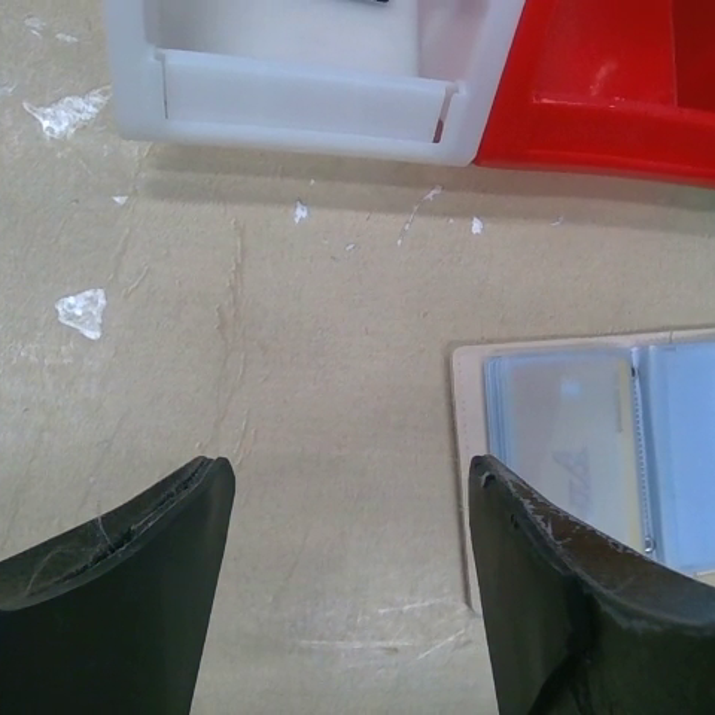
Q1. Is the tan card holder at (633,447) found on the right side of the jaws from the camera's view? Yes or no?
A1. yes

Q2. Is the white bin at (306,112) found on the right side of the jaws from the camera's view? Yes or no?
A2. no

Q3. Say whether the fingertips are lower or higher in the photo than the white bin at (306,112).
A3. lower

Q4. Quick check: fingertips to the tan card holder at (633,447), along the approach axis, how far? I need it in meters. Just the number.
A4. 0.068

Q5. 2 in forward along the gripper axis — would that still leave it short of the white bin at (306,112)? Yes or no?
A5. yes

